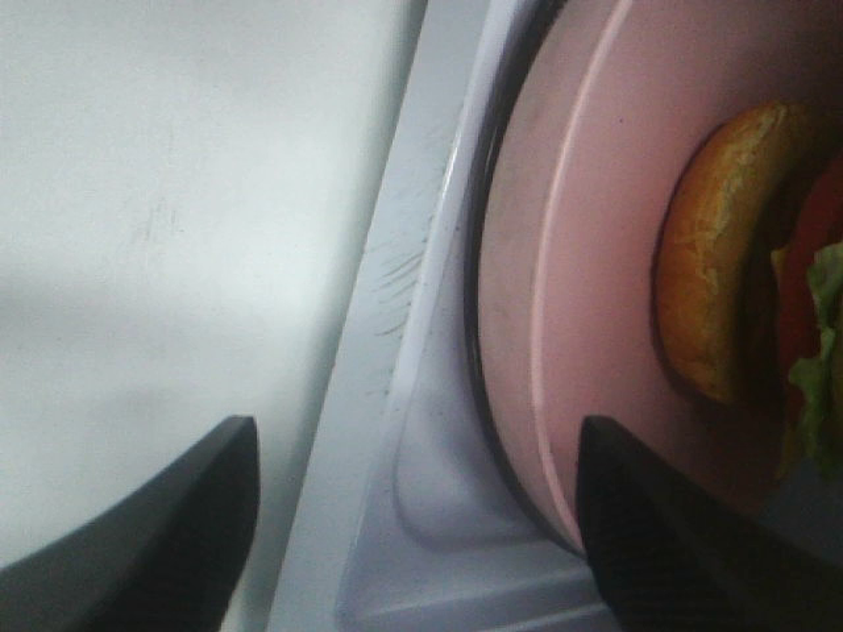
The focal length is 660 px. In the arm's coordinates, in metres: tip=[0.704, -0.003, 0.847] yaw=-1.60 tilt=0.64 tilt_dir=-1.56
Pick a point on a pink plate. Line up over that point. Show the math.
Pink plate: at (490, 237)
Spot straight below the gripper: (229, 315)
Offset right in the image ≈ 0.038 m
Offset up in the image ≈ 0.031 m
Image right, in the arm's axes = (cos(yaw), sin(yaw)) = (cos(-1.60), sin(-1.60)) = (-0.029, -1.000)
Image up, in the arm's axes = (-sin(yaw), cos(yaw)) = (1.000, -0.029)
Move = offset right × image right + offset up × image up = 0.038 × (-0.029, -1.000) + 0.031 × (1.000, -0.029) = (0.030, -0.039) m
Goal = tip + move = (0.704, -0.003) + (0.030, -0.039) = (0.734, -0.042) m
Distance to move = √(0.030² + (-0.039)²) = 0.049 m
Lined up before the move (within 0.02 m)? 0.049 ≥ 0.02, so no
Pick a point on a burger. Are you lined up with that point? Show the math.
Burger: at (717, 290)
Spot straight below the gripper: (229, 315)
Offset right in the image ≈ 0.124 m
Offset up in the image ≈ 0.004 m
Image right, in the arm's axes = (cos(yaw), sin(yaw)) = (cos(-1.60), sin(-1.60)) = (-0.029, -1.000)
Image up, in the arm's axes = (-sin(yaw), cos(yaw)) = (1.000, -0.029)
Move = offset right × image right + offset up × image up = 0.124 × (-0.029, -1.000) + 0.004 × (1.000, -0.029) = (0.000, -0.124) m
Goal = tip + move = (0.704, -0.003) + (0.000, -0.124) = (0.704, -0.127) m
Distance to move = √(0.000² + (-0.124)²) = 0.124 m
Lined up (within 0.02 m)? 0.124 ≥ 0.02, so no
